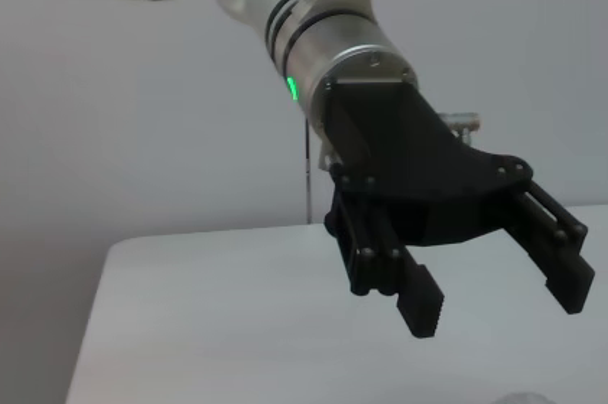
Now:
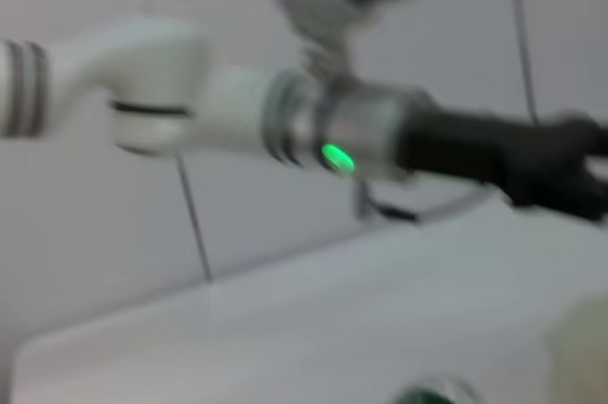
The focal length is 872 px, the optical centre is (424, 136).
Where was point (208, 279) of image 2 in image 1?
[308, 219]
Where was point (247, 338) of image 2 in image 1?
[333, 287]
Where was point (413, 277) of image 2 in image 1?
[515, 266]
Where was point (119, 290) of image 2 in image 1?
[219, 205]
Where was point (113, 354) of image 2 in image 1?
[200, 268]
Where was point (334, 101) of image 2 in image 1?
moved
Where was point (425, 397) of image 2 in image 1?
out of view
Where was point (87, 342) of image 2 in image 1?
[178, 250]
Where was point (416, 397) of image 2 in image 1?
out of view
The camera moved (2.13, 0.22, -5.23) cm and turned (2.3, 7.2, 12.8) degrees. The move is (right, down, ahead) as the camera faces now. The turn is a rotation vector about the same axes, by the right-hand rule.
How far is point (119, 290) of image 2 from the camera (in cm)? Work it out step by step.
Match in image 1: (219, 205)
Lens distortion: small
With the camera's turn undone = (219, 205) rotated by (-2.3, -7.2, -12.8) degrees = (124, 302)
Disparity in y = 302 - 290 = 12 px
Pixels from centre = 302 - 136 = 166 px
Depth = (focal length * move down - pixels from centre * move ahead) / disparity = (872 * 0.22 - 166 * (-5.23)) / 12 = (191.84 - (-868.18)) / 12 = 1060.02 / 12 = 88.3 cm
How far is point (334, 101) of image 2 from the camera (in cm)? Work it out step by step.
Match in image 1: it moved, so can't triangulate
Depth by eye: about 52.1 cm
